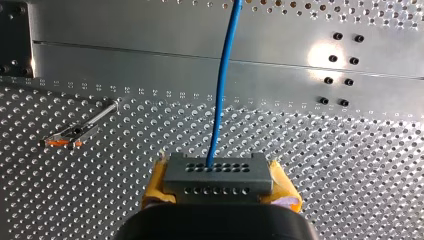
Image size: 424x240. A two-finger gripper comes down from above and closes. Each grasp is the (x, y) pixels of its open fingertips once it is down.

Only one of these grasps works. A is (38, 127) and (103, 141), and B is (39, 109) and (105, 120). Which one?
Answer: A

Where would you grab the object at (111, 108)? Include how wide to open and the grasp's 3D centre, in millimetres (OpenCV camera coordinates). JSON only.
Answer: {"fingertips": [[71, 117], [72, 151]], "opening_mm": 38, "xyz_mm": [-145, 7, 311]}

